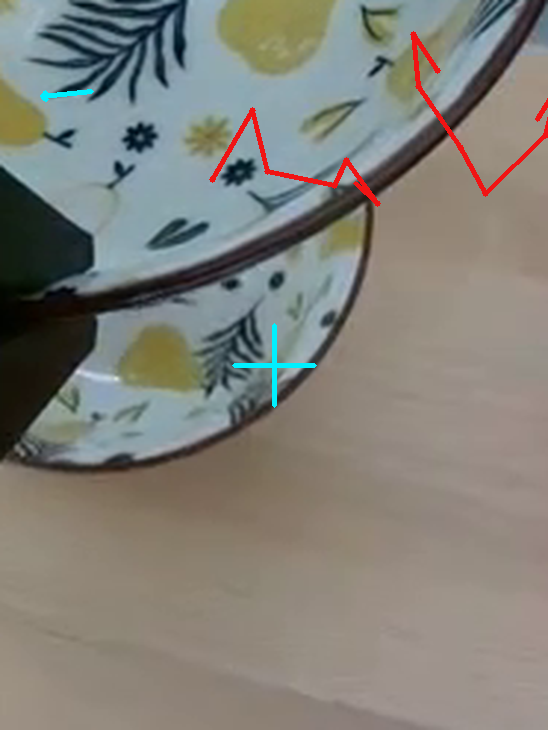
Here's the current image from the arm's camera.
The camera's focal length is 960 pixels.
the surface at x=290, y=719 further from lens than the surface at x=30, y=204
Yes

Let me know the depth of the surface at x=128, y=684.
About 38.5 centimeters

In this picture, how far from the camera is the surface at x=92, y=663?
About 38.7 centimeters

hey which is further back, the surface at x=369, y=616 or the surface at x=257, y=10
The surface at x=369, y=616

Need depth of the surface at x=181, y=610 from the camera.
About 24.6 centimeters

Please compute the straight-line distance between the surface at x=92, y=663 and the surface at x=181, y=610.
About 15.9 centimeters

